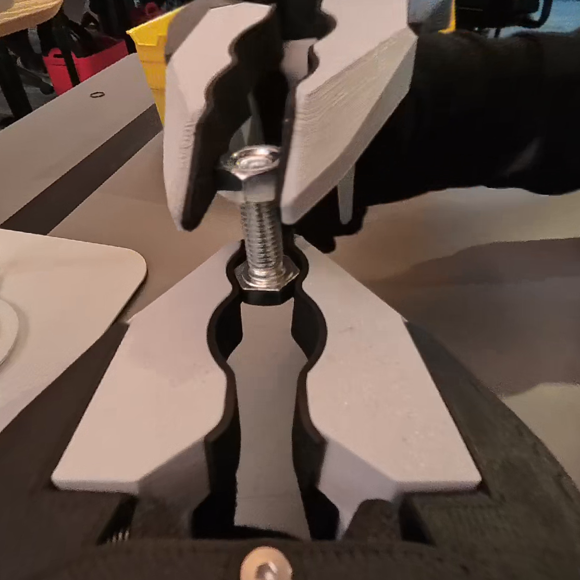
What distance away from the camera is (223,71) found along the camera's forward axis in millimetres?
106

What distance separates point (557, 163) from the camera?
0.843 ft

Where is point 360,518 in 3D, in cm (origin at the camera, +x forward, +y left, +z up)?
(5.9, -1.0, -3.1)

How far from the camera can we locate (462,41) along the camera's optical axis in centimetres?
23.1

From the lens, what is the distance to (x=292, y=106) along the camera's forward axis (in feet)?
0.285

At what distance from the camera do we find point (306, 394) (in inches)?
3.07

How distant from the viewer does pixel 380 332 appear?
9.3 cm

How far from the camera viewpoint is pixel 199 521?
177 mm

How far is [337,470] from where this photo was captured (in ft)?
0.226

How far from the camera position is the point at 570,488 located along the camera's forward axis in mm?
65
